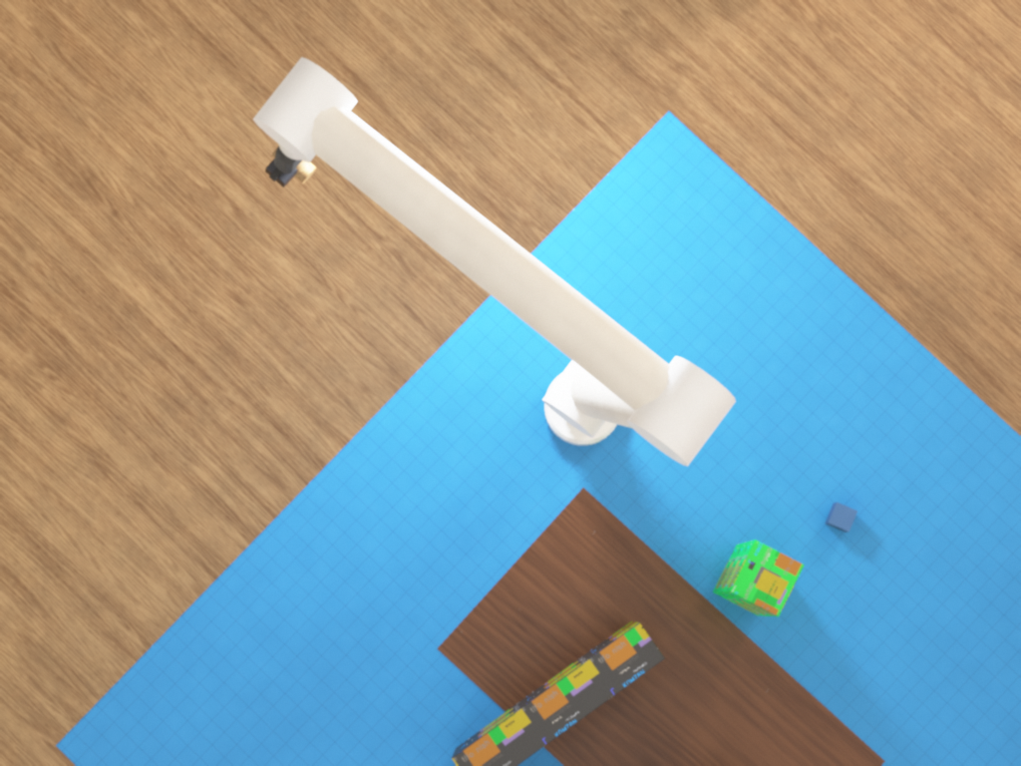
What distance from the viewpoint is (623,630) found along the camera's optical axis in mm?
2507

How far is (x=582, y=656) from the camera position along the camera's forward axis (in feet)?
8.502

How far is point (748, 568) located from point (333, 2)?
1.557m

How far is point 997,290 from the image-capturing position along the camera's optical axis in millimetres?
3461

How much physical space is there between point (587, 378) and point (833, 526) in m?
0.466

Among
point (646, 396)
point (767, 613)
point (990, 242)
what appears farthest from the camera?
point (990, 242)

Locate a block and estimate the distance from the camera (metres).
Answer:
(841, 517), 2.602 metres

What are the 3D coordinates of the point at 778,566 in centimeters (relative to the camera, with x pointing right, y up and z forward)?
(33.1, -22.6, 241.8)

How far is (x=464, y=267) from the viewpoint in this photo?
2096 millimetres

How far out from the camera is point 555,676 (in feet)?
8.453

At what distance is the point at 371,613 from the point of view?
8.589 feet

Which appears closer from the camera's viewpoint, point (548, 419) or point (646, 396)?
point (646, 396)

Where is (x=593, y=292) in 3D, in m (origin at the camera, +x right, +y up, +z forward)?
(0.113, 0.123, 2.667)

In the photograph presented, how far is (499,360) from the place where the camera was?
104.58 inches

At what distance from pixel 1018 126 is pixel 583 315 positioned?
1.701m

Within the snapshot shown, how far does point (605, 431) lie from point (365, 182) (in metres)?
0.635

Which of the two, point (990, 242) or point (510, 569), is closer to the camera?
point (510, 569)

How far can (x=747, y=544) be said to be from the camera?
2491mm
